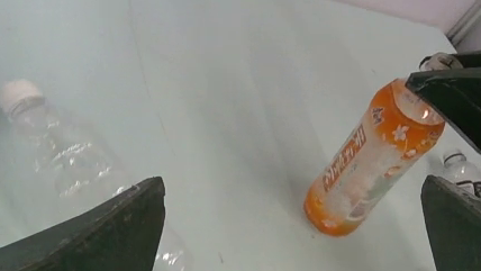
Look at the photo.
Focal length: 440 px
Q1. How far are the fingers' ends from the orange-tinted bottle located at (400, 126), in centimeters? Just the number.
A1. 21.8

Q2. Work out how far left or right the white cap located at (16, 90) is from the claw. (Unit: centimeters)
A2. left by 22.3

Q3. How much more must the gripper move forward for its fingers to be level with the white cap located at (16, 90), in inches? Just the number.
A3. 6.7

